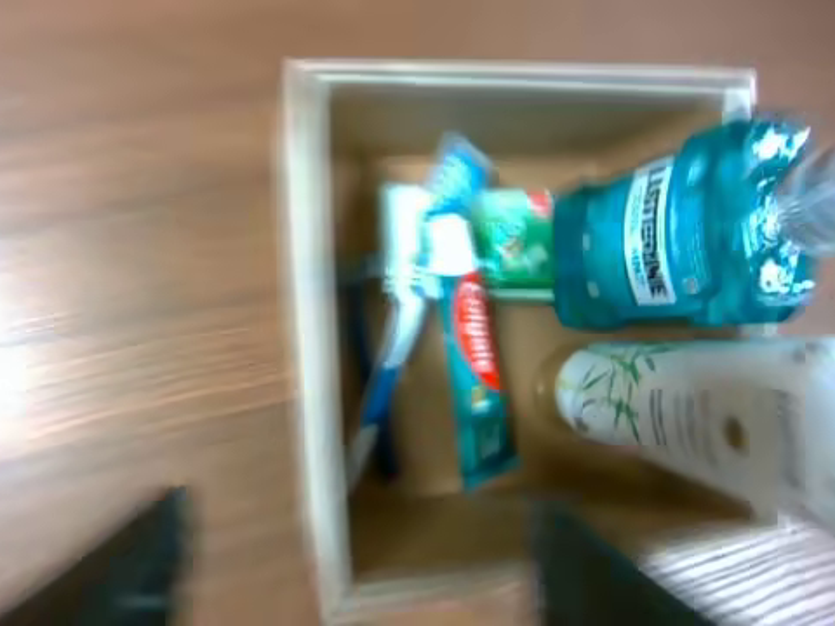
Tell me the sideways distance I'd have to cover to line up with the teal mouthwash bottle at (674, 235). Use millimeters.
right: 122 millimeters

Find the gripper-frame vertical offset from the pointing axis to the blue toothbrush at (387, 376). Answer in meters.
down: 0.085 meters

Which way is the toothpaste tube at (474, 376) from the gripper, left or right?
right

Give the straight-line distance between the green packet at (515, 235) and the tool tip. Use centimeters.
22.5 centimeters

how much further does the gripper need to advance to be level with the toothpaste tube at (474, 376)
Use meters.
0.166 meters

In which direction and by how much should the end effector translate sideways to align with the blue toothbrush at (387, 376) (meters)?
right: 0.014 meters

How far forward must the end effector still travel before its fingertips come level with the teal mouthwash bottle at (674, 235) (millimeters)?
139 millimeters

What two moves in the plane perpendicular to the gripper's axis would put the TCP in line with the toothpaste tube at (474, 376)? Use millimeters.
right: 56 millimeters, then down: 78 millimeters

